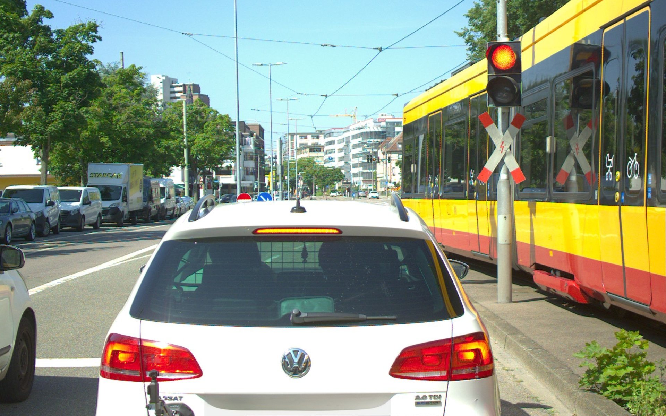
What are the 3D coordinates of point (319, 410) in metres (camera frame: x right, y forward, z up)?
(-0.04, 4.40, -0.76)

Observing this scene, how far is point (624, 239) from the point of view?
1012 centimetres

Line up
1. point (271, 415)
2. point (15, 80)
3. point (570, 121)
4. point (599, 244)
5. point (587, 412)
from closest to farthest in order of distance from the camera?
point (271, 415) < point (587, 412) < point (599, 244) < point (570, 121) < point (15, 80)

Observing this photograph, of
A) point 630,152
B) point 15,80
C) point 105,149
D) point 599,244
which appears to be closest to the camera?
point 630,152

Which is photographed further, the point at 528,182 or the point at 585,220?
the point at 528,182

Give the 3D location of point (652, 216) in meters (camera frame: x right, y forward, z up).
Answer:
(2.53, 9.33, -0.10)

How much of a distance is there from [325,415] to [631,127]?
21.1ft

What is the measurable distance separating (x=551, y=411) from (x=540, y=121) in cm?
583

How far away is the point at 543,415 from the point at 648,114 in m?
3.41

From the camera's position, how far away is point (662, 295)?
362 inches

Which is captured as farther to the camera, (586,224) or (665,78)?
(586,224)

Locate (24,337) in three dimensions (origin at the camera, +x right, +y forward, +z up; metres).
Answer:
(-2.13, 8.25, -0.92)

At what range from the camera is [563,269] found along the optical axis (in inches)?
503

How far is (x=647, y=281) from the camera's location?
9.61 meters

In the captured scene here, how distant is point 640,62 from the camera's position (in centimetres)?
962

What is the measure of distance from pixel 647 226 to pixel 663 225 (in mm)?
544

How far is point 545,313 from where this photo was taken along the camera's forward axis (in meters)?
12.7

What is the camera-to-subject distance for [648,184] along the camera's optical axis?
9479 millimetres

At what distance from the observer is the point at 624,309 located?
11.6 m

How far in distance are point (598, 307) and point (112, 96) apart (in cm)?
5301

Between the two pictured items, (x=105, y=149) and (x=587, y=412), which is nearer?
(x=587, y=412)

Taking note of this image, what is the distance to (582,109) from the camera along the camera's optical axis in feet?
44.0

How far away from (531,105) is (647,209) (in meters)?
3.75
